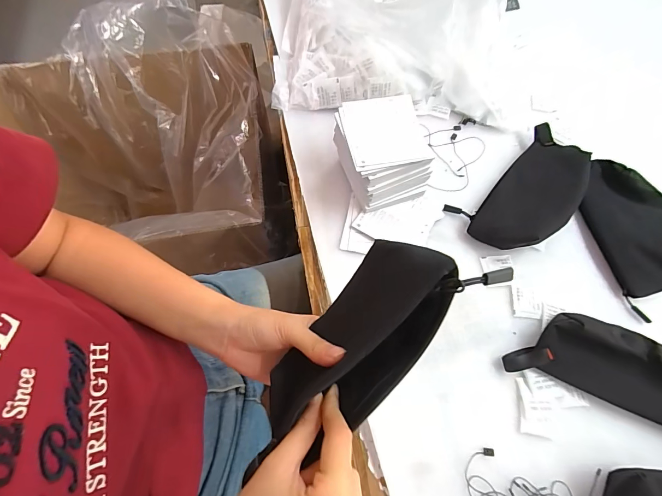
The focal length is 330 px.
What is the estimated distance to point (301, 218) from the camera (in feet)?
1.523

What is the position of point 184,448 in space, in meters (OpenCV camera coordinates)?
(-0.128, 0.175, 0.291)

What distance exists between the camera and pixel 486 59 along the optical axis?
523mm

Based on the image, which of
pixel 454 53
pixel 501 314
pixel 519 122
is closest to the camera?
pixel 501 314

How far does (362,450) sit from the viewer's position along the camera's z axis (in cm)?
35.5

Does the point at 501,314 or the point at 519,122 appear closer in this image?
the point at 501,314

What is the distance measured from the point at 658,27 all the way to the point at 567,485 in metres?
0.928

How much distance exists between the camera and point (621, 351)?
0.362 m

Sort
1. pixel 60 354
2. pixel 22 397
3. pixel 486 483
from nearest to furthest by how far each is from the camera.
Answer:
pixel 22 397 < pixel 60 354 < pixel 486 483

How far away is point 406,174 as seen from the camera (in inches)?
16.47

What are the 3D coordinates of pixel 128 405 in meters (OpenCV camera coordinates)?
(-0.159, 0.123, 0.261)

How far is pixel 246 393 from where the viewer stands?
1.312ft

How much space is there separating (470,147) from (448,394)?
1.168ft

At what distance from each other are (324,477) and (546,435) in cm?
29.8

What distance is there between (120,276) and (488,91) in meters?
0.559

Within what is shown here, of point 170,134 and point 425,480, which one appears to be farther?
point 170,134

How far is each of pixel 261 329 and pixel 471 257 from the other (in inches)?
11.76

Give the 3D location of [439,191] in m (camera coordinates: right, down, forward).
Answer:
(0.156, -0.081, 0.478)

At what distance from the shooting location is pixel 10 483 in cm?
17.6

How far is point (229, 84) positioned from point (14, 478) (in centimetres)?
78.6

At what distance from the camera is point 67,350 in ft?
0.734

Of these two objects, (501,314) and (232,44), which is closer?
(501,314)

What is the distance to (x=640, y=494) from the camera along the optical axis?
306mm
